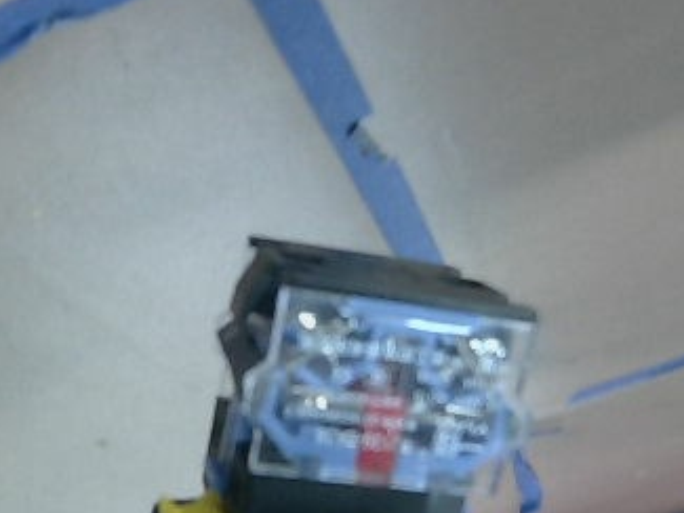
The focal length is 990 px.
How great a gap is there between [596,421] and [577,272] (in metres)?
0.125

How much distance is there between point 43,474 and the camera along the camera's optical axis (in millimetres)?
295

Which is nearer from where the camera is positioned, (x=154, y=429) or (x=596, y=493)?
(x=154, y=429)

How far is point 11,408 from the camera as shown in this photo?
0.833 ft

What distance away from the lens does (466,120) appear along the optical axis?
200 mm

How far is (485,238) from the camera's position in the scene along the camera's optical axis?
0.790 ft

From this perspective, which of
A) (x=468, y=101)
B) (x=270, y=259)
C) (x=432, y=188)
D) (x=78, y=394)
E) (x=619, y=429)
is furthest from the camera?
(x=619, y=429)

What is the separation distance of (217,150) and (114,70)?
30 millimetres

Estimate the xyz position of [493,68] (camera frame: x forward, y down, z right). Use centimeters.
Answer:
(19.0, -3.5, 2.8)

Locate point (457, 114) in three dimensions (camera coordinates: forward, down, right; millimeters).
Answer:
(198, -28, 22)

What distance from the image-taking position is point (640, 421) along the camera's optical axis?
1.262 feet

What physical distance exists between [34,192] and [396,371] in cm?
9.4

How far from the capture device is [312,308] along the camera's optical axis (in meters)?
0.119

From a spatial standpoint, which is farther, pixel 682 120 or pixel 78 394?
pixel 78 394

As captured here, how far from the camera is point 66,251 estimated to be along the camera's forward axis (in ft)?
0.663

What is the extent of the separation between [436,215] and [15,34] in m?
0.107

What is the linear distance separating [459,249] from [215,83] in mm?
90

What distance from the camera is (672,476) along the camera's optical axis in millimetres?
462

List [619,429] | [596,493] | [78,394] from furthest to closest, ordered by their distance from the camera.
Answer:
1. [596,493]
2. [619,429]
3. [78,394]

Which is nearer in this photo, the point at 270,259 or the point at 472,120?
the point at 270,259

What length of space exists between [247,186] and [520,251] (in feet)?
0.270

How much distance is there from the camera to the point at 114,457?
0.297 m

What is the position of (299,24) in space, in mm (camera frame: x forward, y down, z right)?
(167, -39, -7)
